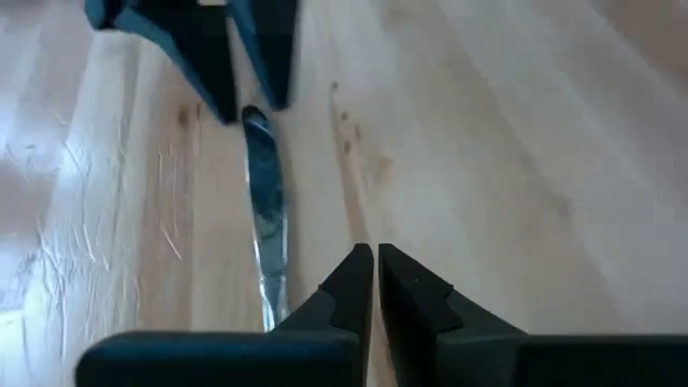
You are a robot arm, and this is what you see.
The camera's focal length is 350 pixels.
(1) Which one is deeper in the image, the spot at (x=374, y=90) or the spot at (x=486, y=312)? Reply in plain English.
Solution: The spot at (x=374, y=90) is the more distant one.
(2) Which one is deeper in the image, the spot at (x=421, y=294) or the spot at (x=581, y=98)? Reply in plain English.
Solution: The spot at (x=581, y=98) is the more distant one.
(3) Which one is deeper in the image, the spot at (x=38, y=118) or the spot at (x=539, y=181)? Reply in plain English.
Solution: The spot at (x=38, y=118) is the more distant one.
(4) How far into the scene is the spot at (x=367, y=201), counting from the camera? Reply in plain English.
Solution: Roughly 17.1 centimetres.
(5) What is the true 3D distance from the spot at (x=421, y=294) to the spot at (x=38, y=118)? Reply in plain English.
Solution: They're about 28.4 centimetres apart.
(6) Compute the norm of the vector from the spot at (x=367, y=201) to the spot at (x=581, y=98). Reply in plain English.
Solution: Roughly 12.9 centimetres.
